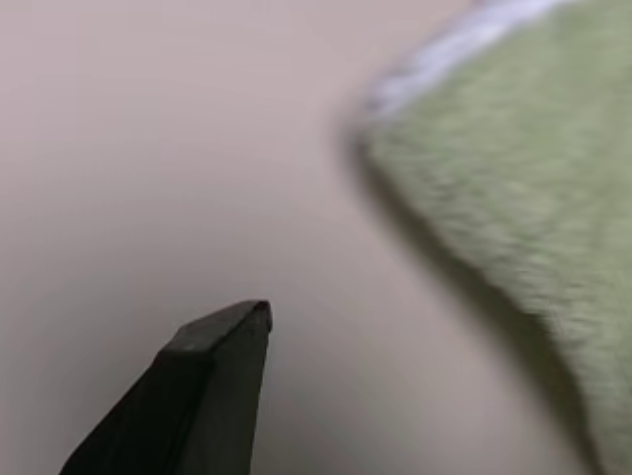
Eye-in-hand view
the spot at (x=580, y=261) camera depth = 0.14 meters
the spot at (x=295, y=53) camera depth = 0.16 meters
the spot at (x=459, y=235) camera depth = 0.14 meters
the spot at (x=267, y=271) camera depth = 0.14 meters
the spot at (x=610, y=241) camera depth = 0.14 meters
